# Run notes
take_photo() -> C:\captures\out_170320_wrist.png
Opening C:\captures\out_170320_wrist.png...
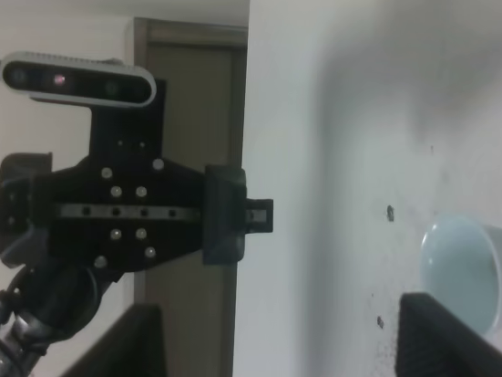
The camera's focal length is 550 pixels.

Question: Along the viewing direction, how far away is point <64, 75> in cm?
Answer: 24.9 cm

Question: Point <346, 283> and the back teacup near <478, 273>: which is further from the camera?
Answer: point <346, 283>

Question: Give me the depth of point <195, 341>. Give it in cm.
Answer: 116.6 cm

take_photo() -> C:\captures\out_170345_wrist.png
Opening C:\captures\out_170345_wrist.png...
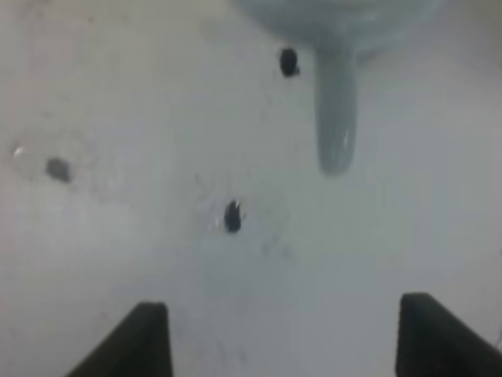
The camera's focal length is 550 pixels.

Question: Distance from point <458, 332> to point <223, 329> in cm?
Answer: 15.6 cm

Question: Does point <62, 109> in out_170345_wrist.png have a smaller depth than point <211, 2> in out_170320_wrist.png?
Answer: yes

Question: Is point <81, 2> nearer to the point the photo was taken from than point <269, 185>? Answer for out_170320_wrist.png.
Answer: no

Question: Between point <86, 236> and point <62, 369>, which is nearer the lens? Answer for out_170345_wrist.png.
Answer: point <62, 369>

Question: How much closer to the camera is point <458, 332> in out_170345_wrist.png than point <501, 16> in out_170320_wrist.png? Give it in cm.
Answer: 15.6 cm

